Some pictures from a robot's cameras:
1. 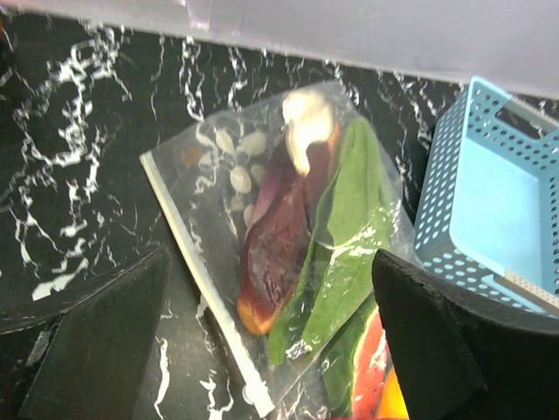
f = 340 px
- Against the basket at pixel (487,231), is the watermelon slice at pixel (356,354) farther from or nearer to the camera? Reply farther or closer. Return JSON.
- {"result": "closer"}
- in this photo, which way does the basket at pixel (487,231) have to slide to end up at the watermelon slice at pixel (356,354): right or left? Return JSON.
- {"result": "left"}
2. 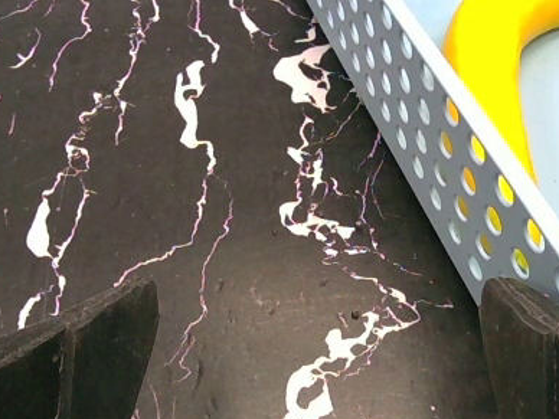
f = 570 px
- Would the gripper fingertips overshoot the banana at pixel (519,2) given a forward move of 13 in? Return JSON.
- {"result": true}
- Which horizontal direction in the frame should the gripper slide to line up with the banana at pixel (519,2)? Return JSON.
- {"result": "right"}
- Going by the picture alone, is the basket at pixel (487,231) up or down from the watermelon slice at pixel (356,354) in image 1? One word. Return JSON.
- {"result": "up"}
